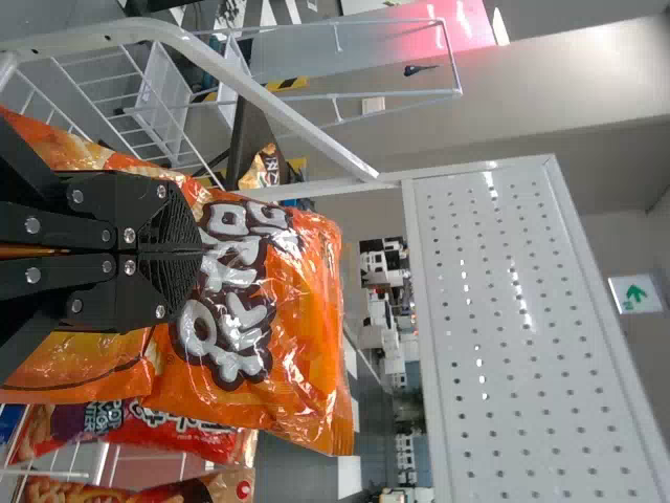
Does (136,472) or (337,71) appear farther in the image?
(337,71)

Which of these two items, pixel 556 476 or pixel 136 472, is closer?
pixel 556 476

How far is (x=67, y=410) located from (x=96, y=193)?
32.7 centimetres

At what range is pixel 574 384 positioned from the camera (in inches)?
14.81

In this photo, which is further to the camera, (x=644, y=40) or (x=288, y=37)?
(x=288, y=37)

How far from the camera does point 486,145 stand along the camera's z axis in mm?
1901

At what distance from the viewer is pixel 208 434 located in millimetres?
372

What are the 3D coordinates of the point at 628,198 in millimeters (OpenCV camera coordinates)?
(1584, -278, 2242)

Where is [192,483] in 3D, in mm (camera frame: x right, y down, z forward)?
(-128, 204, 355)

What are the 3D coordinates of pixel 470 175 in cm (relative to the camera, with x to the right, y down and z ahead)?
(16.3, -9.2, 51.4)

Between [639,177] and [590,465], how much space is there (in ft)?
7.348

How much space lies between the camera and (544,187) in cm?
48.7

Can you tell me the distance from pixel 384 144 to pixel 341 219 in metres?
0.609

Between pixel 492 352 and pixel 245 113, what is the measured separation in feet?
4.389

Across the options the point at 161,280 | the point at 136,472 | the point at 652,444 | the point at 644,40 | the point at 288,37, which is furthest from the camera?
the point at 288,37

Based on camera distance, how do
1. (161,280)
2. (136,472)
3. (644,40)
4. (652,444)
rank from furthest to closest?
(644,40), (136,472), (652,444), (161,280)

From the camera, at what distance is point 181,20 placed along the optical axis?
105.54 inches

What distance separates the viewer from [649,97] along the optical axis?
69.77 inches

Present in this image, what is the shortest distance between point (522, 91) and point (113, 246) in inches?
85.08

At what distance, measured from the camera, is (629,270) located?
7.391 feet

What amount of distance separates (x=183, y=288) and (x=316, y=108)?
2.117 m

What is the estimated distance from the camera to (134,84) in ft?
6.779

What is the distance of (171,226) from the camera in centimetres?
15.4
